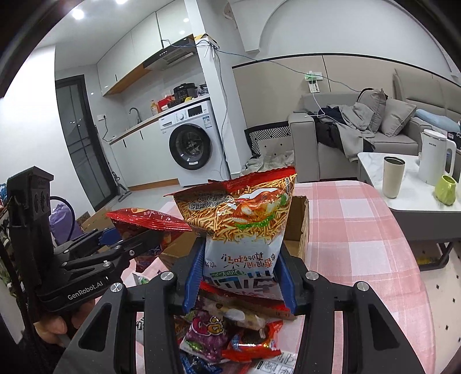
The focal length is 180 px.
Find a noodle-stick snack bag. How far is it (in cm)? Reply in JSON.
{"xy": [242, 213], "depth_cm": 8.2}
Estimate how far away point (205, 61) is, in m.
1.23
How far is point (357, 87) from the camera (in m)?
1.32
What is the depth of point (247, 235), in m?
0.08
